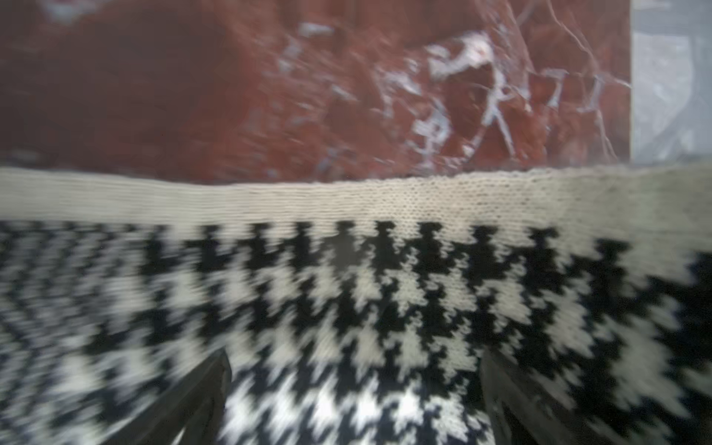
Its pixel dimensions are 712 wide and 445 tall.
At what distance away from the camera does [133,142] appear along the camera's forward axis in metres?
0.099

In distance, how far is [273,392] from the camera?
0.119m

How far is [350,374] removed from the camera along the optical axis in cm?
12.4

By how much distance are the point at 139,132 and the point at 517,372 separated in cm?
15.9

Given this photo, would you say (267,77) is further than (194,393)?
Yes

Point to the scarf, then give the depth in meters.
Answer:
(386, 308), 0.121 meters

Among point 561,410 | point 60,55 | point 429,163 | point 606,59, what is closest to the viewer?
point 561,410

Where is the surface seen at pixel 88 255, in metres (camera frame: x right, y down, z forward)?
(-0.103, 0.012, 0.096)

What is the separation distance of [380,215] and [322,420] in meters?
0.099

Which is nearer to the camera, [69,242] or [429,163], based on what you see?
[69,242]

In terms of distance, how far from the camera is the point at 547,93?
0.182 m

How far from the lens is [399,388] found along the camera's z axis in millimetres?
119

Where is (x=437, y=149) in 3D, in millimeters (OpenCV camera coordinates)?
(51, -41, 152)

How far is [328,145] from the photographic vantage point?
0.127 metres

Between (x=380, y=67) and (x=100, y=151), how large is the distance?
0.422 feet

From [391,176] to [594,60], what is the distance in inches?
8.05

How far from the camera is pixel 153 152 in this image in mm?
101

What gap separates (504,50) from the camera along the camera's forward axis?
164mm
